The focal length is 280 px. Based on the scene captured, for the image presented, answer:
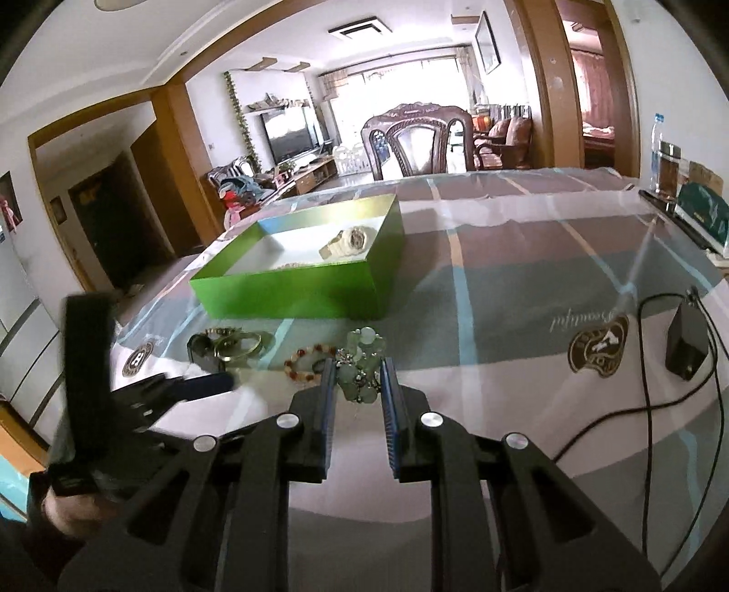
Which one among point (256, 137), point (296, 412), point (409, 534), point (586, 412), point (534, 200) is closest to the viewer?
point (296, 412)

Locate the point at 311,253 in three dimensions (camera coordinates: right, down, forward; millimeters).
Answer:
(-84, -74, 476)

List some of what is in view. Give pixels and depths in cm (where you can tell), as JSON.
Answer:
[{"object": "pale green jade ornament", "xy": [362, 364], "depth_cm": 13.1}, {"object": "green tin", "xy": [702, 214]}, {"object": "wooden chair", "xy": [419, 139], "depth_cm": 94.4}, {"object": "black adapter", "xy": [686, 339]}]

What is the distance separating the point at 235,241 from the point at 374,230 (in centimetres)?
23.9

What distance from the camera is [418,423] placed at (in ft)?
0.25

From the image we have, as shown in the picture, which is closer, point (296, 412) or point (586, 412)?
point (296, 412)

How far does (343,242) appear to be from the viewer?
41.7 cm

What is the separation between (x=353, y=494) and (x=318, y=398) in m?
0.12

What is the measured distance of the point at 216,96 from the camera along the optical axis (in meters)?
2.73

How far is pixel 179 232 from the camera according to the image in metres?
3.42

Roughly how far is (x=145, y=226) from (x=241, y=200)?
2.11 meters

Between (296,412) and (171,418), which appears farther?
(171,418)

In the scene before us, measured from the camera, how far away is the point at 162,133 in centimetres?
228.6

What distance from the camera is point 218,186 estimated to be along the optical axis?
2871 millimetres

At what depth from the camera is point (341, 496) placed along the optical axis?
6.22 inches

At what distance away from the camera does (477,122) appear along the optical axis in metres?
3.57

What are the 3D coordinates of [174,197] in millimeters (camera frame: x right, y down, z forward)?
(-2551, -1352, 3064)

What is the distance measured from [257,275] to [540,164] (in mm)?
2477
